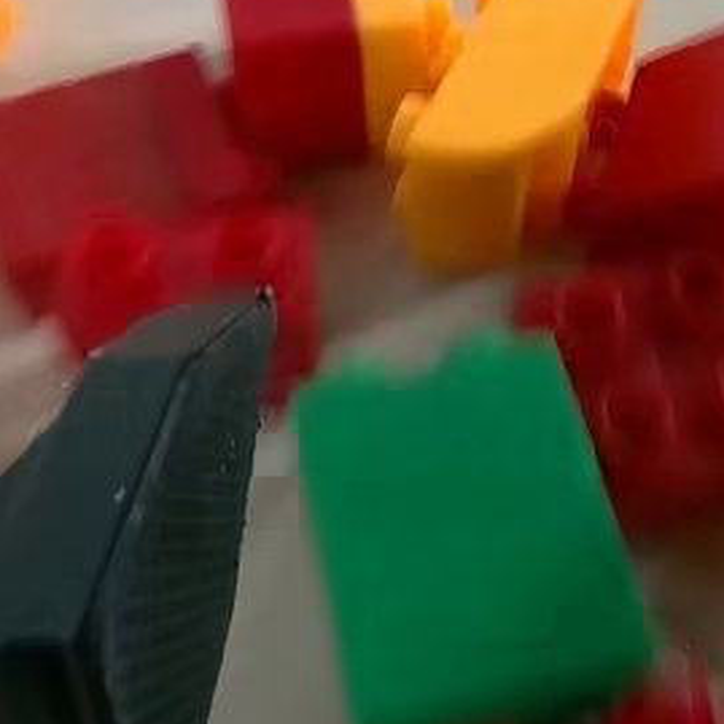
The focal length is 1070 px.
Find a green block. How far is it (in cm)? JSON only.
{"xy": [466, 542], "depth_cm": 11.2}
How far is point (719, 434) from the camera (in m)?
0.124
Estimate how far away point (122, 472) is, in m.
0.066
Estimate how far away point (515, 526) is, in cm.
11.3
